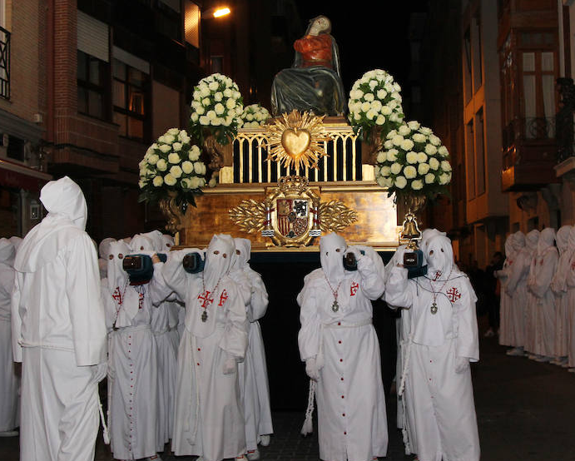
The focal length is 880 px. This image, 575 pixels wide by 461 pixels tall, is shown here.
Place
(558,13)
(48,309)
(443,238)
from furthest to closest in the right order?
(558,13), (443,238), (48,309)

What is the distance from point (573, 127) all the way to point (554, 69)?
3799 mm

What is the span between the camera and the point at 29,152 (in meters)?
18.6

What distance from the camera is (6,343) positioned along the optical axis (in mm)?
10636

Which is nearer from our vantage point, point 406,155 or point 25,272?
point 25,272

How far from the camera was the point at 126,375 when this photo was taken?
8.74m

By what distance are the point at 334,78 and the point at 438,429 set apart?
21.6 ft

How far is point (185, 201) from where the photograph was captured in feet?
39.2

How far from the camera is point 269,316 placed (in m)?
11.3

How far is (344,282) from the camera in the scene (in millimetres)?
8497

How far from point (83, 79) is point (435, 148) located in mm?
12884

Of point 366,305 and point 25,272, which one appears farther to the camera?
point 366,305

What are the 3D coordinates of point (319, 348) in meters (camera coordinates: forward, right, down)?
(8.36, 0.30, 1.12)

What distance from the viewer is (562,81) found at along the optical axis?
19579 mm

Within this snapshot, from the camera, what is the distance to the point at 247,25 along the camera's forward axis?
42090mm

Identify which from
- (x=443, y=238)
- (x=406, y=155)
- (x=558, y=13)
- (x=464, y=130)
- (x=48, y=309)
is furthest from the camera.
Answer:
(x=464, y=130)

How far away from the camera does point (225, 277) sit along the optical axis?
8683mm

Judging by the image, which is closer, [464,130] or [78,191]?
[78,191]

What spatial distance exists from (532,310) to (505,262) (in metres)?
2.34

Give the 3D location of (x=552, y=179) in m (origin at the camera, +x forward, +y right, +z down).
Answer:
(22.63, 6.84, -1.32)

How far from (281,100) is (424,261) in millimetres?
5534

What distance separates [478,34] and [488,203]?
6.55 meters

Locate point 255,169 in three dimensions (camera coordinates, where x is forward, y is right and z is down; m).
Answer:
(12.81, -0.46, -0.89)
